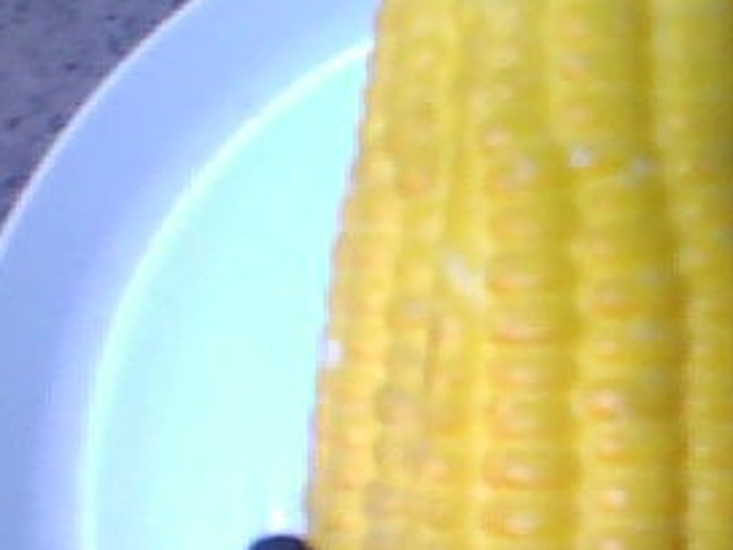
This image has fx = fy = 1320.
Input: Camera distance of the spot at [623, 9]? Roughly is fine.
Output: 10 centimetres or so.
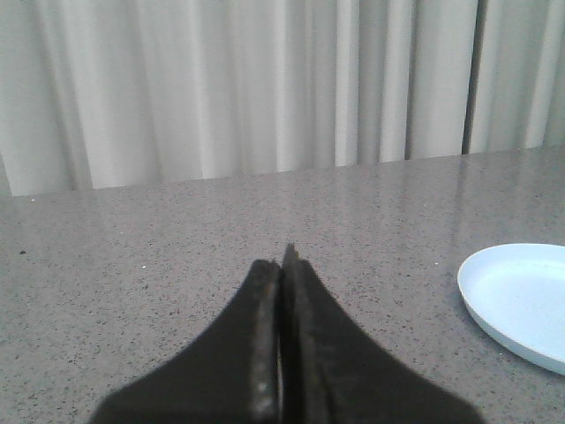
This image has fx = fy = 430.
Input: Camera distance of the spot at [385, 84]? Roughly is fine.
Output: 77 centimetres or so.
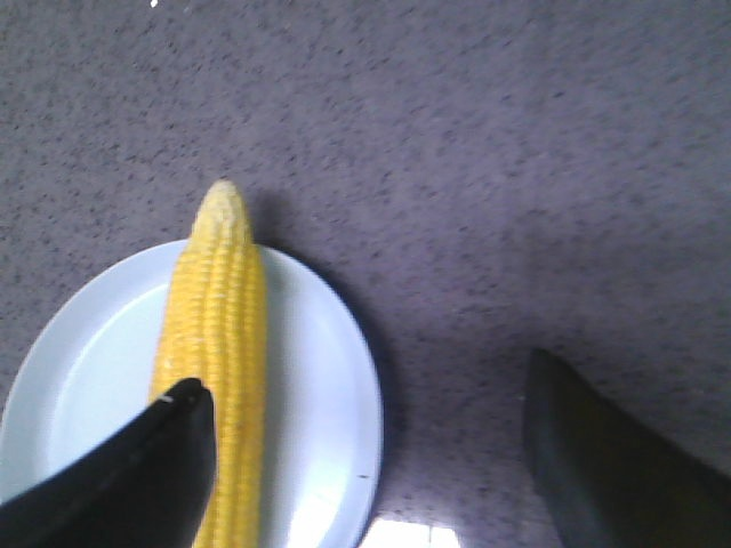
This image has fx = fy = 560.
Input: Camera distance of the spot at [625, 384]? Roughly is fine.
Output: 24 centimetres or so.
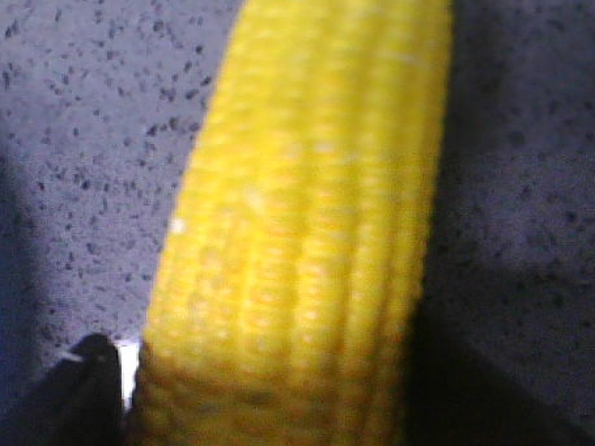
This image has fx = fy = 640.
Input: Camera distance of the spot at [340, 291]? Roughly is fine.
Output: 10 centimetres or so.
